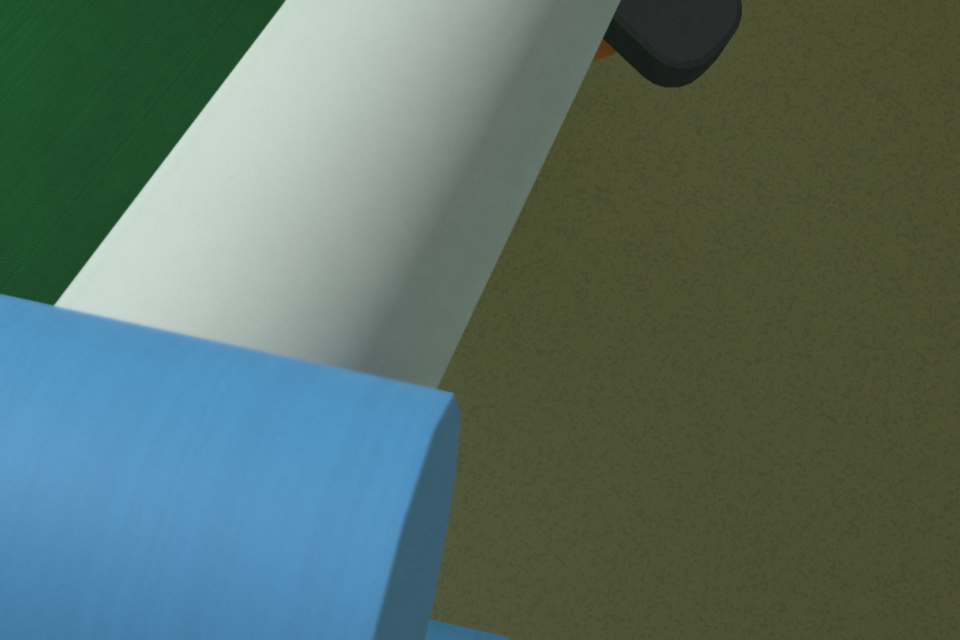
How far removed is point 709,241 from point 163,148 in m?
0.218

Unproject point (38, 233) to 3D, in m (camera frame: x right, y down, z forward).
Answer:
(-0.150, -0.029, 0.691)

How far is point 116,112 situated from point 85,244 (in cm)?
5.8

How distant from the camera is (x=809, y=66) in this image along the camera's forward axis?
839mm

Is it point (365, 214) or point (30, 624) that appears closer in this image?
point (30, 624)

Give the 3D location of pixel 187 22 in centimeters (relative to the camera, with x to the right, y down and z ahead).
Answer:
(-10.2, -10.3, 70.6)

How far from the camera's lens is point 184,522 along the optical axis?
8.85 inches

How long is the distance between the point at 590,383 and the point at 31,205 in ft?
0.743

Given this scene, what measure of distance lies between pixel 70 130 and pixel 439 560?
421 millimetres

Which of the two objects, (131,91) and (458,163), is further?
(131,91)

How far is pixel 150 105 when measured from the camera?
71.5 cm

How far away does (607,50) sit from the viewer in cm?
73.5

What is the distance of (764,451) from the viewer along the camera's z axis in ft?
2.521

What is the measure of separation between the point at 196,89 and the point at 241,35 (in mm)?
28

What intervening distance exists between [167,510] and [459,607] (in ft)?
1.721

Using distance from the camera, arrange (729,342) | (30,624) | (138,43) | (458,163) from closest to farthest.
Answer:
1. (30,624)
2. (458,163)
3. (138,43)
4. (729,342)

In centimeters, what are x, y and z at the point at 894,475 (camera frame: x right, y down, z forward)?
(15.6, 5.8, 76.5)

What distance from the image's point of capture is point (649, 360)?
2.572 ft

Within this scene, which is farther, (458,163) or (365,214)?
(458,163)

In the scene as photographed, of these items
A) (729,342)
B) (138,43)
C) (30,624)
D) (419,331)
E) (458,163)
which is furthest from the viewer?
(729,342)

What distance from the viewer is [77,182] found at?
697mm

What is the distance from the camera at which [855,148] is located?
823mm

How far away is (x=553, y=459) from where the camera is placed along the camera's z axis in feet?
2.515
